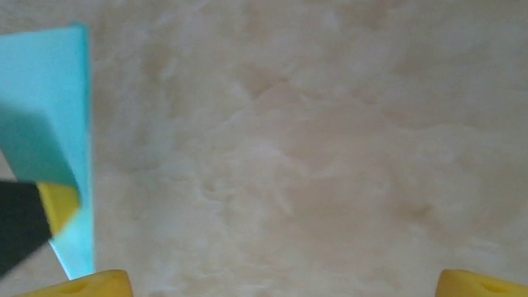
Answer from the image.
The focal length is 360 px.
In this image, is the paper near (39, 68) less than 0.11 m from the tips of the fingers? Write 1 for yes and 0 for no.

0

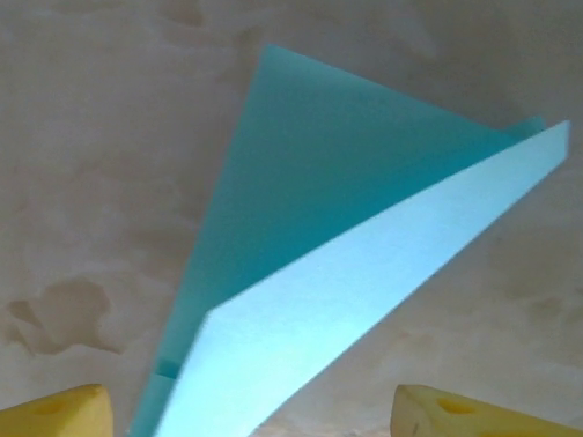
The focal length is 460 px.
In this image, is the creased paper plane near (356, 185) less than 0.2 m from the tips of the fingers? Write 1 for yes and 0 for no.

1

